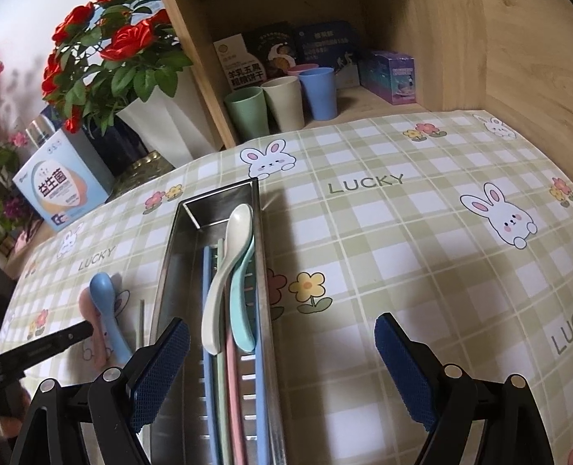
farther one between the spot at (457, 252) and the spot at (101, 260) ... The spot at (101, 260)
farther one between the spot at (177, 250) and the spot at (358, 85) ... The spot at (358, 85)
farther one between the spot at (188, 265) and the spot at (366, 380) ... The spot at (188, 265)
distance between the spot at (149, 352) and the spot at (188, 265) ... 17.7 cm
the spot at (149, 352) distance to camera ... 7.7 cm
direct distance the spot at (366, 380)–the spot at (101, 260) ... 38.3 cm
